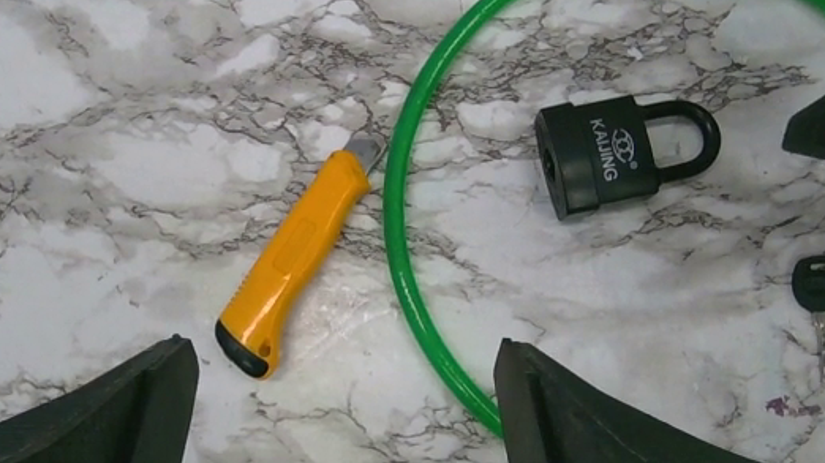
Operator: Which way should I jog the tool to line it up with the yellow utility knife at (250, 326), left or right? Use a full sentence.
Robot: To line up with the yellow utility knife, the gripper must shift left.
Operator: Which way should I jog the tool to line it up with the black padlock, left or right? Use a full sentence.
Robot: To line up with the black padlock, the gripper must shift right.
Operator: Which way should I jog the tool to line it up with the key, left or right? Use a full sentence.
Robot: To line up with the key, the gripper must shift right.
